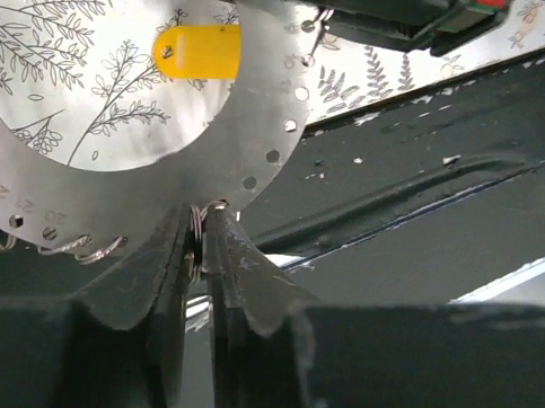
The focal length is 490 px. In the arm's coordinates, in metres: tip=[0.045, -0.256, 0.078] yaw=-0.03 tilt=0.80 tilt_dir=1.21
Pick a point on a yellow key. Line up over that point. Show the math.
Yellow key: pixel (196, 51)
Spot straight below the gripper: (187, 209)
Offset right in the picture ≈ 0.017 m
Offset up in the picture ≈ 0.056 m
Picture right, in the arm's axes = (cos(yaw), sin(yaw)) = (cos(-0.03), sin(-0.03)) = (1.000, -0.030)
Picture up, in the arm's axes = (-sin(yaw), cos(yaw)) = (0.030, 1.000)
Move = offset right · picture right + offset up · picture up = 0.017 · (1.000, -0.030) + 0.056 · (0.030, 1.000) = (0.019, 0.055) m
Target = tip + move = (0.045, -0.256) + (0.019, 0.055) = (0.064, -0.201) m
Length of the move = √(0.019² + 0.055²) = 0.058 m
Lined up before moving (within 0.02 m)? 0.058 ≥ 0.02, so no
